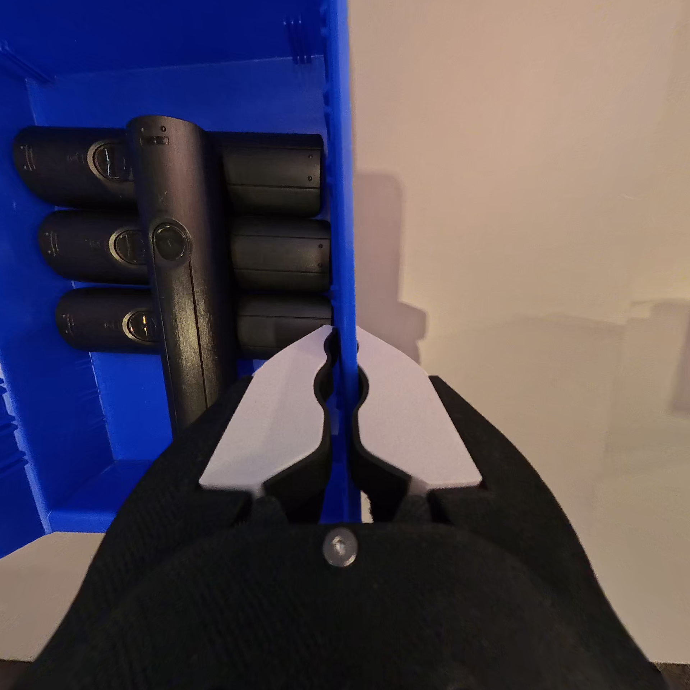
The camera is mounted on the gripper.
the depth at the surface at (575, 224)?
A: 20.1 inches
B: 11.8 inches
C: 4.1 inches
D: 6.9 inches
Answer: D
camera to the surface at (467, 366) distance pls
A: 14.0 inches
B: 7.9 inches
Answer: B
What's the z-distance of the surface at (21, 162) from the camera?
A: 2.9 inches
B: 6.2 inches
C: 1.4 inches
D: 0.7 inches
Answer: B
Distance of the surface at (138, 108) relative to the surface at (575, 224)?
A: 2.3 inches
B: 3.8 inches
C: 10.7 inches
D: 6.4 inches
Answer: C
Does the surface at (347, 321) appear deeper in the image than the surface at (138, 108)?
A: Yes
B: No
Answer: B
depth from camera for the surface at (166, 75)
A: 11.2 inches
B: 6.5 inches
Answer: B
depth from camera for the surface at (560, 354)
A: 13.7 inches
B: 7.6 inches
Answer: B
